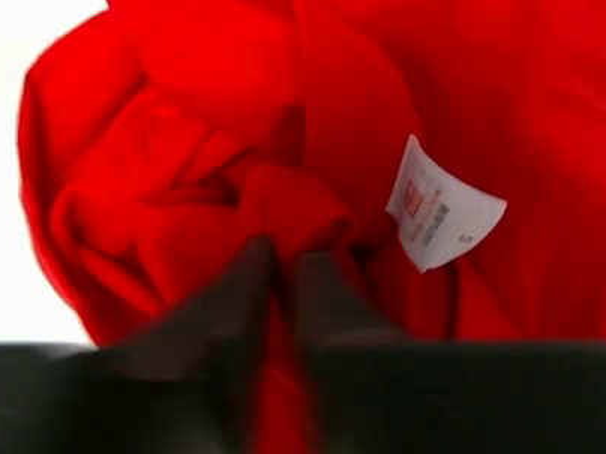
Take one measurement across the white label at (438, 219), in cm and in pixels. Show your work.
Real size ≈ 2.5 cm
Opposite edges: (394, 187), (474, 245)
Size in the image = √((474 - 394)² + (245 - 187)²) = 99 px
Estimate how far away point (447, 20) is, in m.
0.141
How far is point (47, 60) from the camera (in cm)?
19.2
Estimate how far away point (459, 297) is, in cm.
14.5
